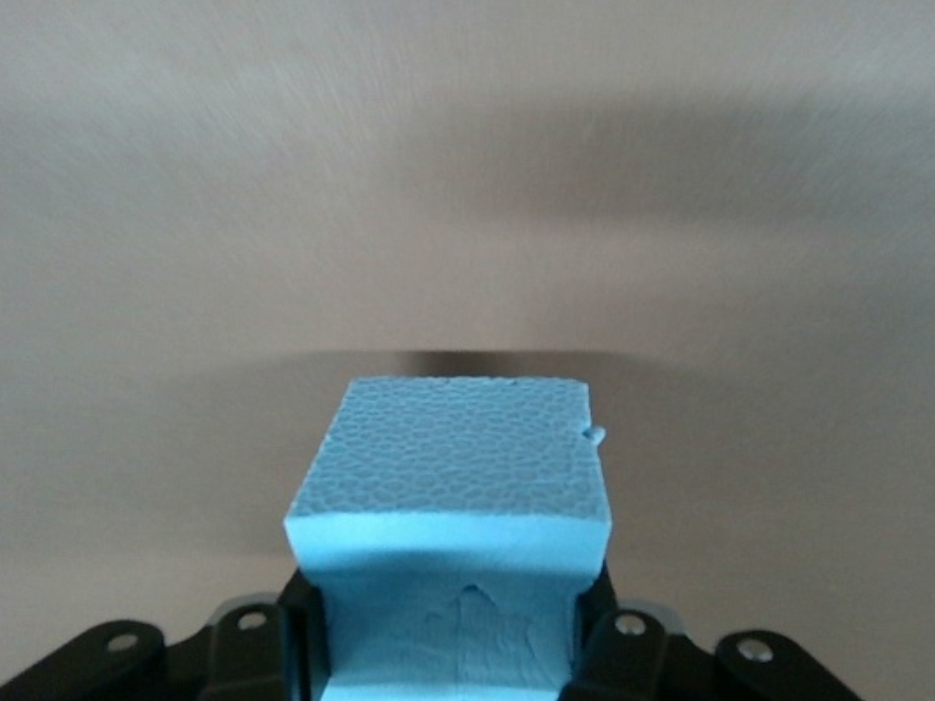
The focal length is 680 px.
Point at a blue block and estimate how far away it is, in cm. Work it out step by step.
Location: (447, 524)
Edges: (299, 563), (601, 563)
Apparent size = 601 - 299 = 302 px
Actual size: about 5.8 cm
Distance from the camera = focal length * actual size / apparent size = 680 * 5.8 / 302 = 13.1 cm
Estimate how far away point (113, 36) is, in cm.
17.2
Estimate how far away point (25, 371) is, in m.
0.199
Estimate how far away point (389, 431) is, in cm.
15.8
